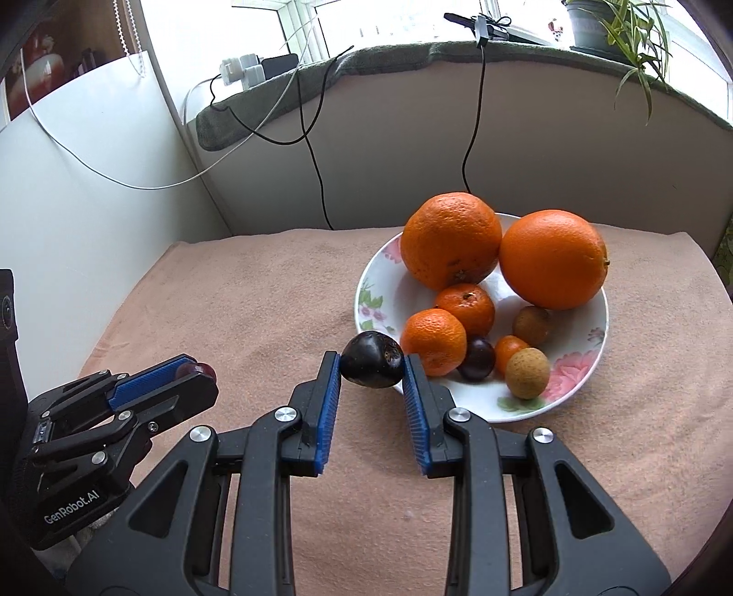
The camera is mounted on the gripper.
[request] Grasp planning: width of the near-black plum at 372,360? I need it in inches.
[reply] 1.0 inches.
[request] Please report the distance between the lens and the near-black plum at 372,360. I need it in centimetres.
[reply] 10.9 centimetres.
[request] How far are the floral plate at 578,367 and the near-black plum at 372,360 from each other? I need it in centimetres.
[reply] 12.0 centimetres.
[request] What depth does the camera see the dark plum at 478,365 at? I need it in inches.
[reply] 5.9 inches.
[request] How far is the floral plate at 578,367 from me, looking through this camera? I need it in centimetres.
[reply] 12.3 centimetres.
